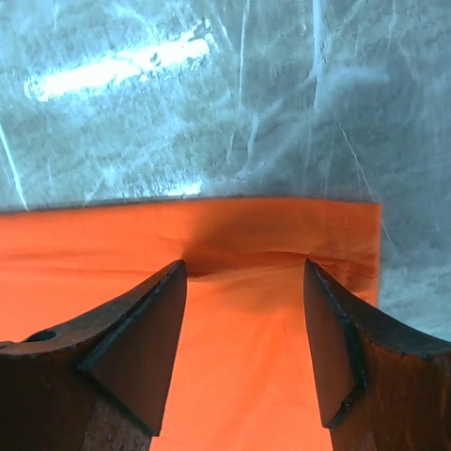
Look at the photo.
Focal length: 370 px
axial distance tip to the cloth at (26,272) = 1.2 cm
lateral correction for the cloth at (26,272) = Left
